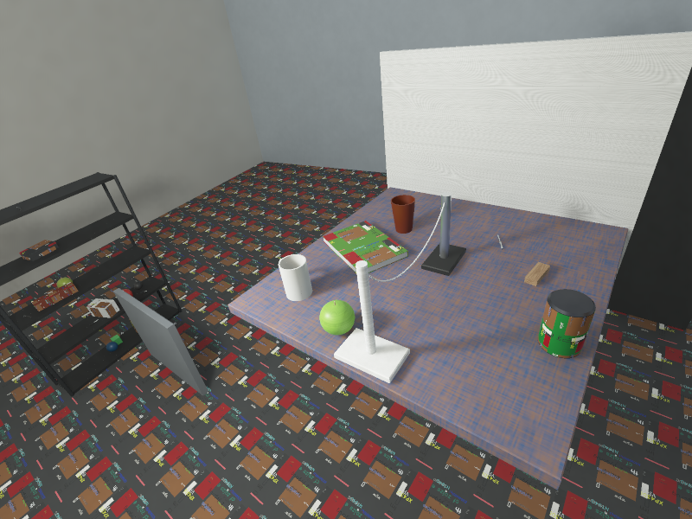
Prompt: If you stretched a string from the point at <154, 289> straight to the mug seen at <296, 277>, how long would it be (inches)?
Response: 65.5 inches.

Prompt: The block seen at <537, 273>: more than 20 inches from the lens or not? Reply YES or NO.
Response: YES.

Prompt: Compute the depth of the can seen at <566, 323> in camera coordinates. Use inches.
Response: 24.9 inches.

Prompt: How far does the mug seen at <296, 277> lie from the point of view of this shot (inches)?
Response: 34.2 inches.

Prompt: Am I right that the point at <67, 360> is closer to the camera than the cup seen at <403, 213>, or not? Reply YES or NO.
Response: NO.

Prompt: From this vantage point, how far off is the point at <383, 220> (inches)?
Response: 47.3 inches.

